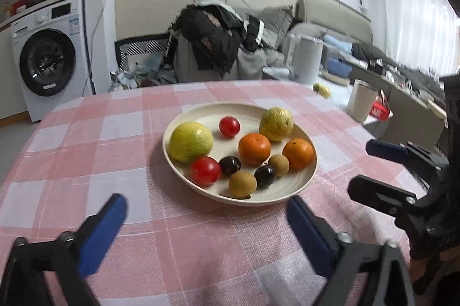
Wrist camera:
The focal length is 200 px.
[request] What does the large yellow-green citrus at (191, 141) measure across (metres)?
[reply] 0.047 metres
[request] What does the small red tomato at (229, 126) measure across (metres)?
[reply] 0.030 metres
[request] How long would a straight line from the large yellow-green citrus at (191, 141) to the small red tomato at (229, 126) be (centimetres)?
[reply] Looks like 8.0 centimetres.
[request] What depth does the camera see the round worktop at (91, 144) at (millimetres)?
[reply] Roughly 260 millimetres.
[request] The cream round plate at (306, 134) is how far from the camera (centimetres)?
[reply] It's roughly 25.3 centimetres from the lens.
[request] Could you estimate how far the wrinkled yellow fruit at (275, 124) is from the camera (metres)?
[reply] It's 0.250 metres away.
